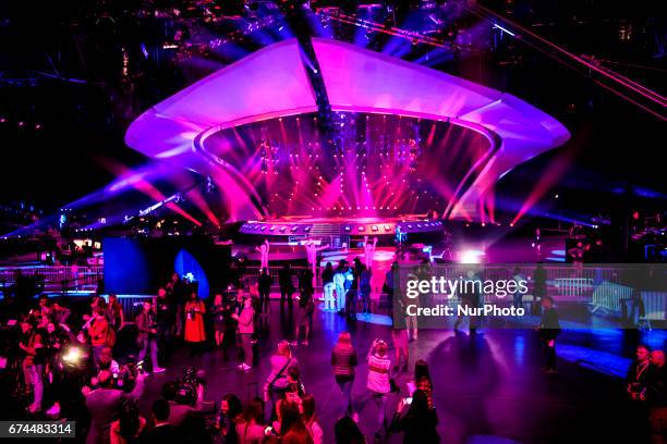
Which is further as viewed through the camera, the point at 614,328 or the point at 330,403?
the point at 614,328

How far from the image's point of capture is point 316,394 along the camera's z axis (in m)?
7.67

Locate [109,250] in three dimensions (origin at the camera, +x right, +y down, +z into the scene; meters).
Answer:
(-5.82, 0.75, 13.08)

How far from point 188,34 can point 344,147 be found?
16.9 meters

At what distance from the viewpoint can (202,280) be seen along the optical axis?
12.6m

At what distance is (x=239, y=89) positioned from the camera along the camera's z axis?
65.4 ft

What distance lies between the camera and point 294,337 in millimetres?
10852

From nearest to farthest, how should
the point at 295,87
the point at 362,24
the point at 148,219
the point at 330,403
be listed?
1. the point at 330,403
2. the point at 362,24
3. the point at 295,87
4. the point at 148,219

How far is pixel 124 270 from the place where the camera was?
1305 cm

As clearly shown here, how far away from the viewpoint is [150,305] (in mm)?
9234

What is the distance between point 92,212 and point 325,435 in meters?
23.1

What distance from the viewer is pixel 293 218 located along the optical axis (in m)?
35.1

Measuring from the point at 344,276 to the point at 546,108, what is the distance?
30.2 ft

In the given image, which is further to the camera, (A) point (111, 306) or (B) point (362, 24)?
(B) point (362, 24)

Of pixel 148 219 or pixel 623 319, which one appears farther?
pixel 148 219

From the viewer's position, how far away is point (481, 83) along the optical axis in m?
15.3

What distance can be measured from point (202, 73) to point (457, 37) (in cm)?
827

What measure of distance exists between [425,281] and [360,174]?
78.4 ft

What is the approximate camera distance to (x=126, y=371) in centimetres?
593

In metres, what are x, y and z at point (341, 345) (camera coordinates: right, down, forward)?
(0.11, 1.66, 6.75)

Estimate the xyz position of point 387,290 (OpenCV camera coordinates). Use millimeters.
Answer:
(1337, 1688, 12469)

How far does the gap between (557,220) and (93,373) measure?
2807 centimetres

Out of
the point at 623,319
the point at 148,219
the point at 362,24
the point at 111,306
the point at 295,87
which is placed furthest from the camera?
the point at 148,219
